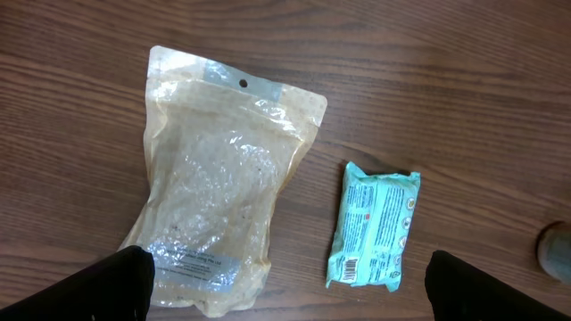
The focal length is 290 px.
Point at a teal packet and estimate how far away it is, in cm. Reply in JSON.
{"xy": [379, 195], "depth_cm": 27.5}
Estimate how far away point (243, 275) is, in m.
0.261
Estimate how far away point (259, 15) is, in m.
0.275
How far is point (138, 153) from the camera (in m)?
0.271
